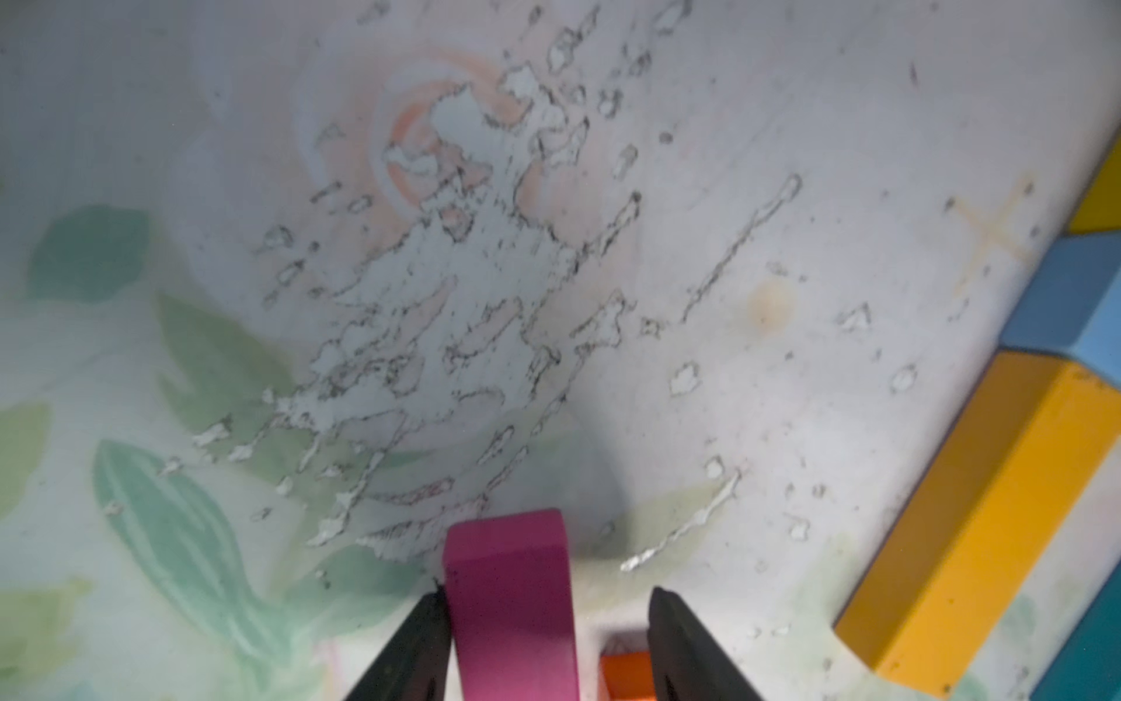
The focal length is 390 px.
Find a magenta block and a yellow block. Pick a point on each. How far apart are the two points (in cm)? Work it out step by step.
Magenta block: at (508, 585), depth ≈ 8.8 cm
Yellow block: at (893, 619), depth ≈ 10.8 cm
Difference in the image plane ≈ 10.5 cm
Depth difference = 10.8 - 8.8 = 2.0 cm
Straight-line distance = sqrt(difference in the image plane^2 + depth difference^2) = sqrt(10.5^2 + 2.0^2) = 10.7 cm
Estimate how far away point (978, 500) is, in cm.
10.1
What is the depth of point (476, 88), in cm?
8.0
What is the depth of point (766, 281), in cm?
9.6
